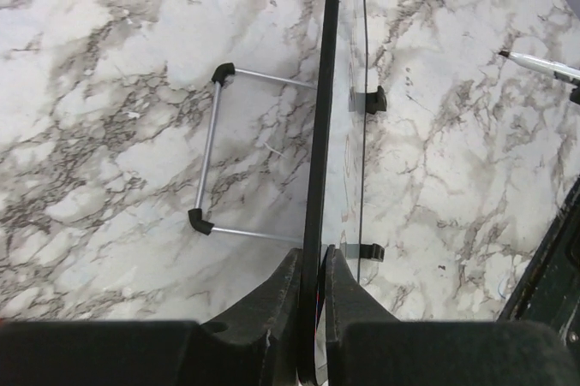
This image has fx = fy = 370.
the marker L-R distance from jaws (m; count right as positive): 0.155
forward reach from the jaw tips to the marker (m): 0.140
